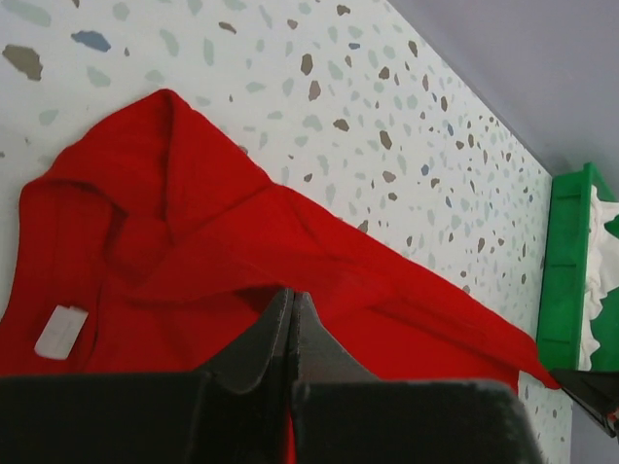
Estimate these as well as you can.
<question>Out of pixel [247, 105] and pixel [540, 371], which one is the farther away?
[A] pixel [247, 105]
[B] pixel [540, 371]</question>
<answer>B</answer>
<question>Give me the depth of pixel [51, 72].
[A] 212 mm
[B] 373 mm</question>
<answer>A</answer>
<question>quick q: pixel [491, 156] farther from cam than pixel [12, 231]?
[A] Yes
[B] No</question>
<answer>A</answer>
